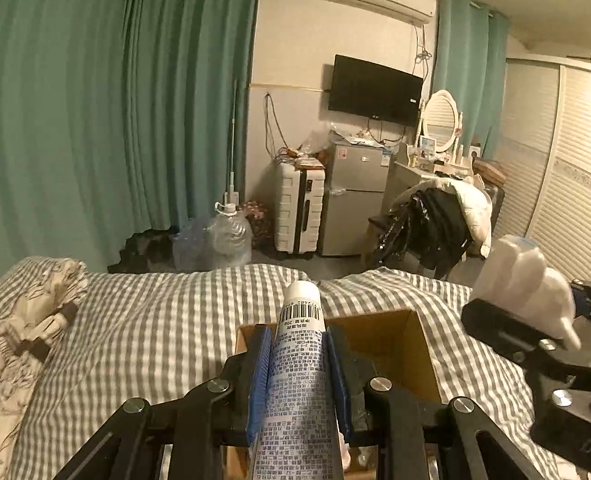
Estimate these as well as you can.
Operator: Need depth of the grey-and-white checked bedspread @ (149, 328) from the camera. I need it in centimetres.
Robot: roughly 33.4 centimetres
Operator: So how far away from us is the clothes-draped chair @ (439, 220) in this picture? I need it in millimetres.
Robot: roughly 1068 millimetres
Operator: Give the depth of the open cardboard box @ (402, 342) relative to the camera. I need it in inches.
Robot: roughly 13.1 inches
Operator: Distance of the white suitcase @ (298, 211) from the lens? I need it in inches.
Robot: roughly 66.8 inches
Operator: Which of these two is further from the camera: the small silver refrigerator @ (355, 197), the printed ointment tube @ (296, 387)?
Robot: the small silver refrigerator
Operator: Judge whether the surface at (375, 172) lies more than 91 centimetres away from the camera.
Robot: yes
